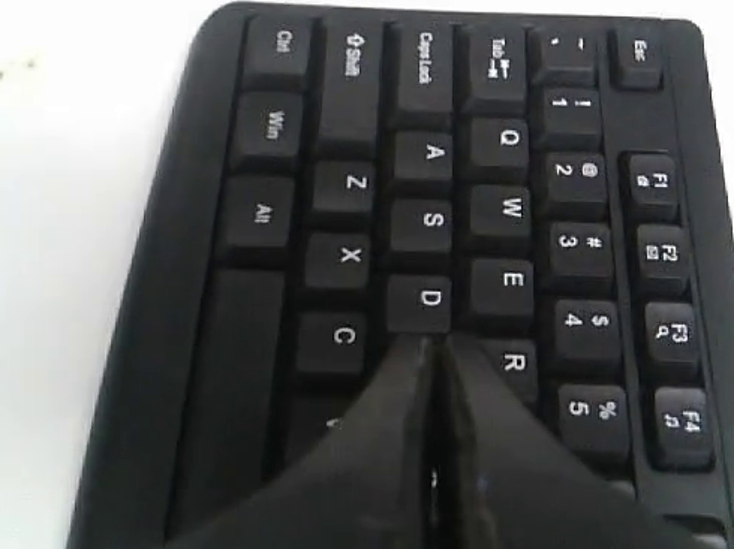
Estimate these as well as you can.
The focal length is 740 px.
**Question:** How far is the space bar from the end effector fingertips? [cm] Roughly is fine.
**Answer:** Roughly 6 centimeters

